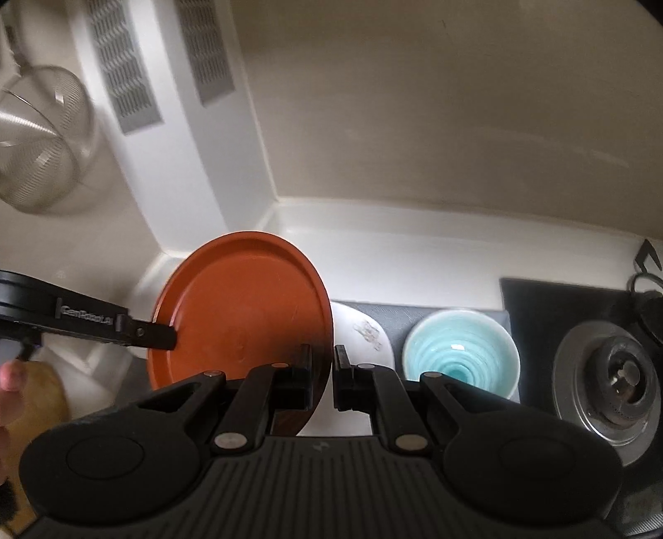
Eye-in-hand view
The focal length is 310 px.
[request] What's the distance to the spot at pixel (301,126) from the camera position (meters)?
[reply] 0.410 m
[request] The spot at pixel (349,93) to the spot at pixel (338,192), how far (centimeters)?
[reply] 16.4 cm
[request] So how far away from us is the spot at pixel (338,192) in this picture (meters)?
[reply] 0.478 m
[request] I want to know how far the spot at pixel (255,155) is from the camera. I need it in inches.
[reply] 17.1 in
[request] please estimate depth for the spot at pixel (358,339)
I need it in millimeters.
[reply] 329 mm
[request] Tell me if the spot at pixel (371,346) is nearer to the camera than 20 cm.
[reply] no
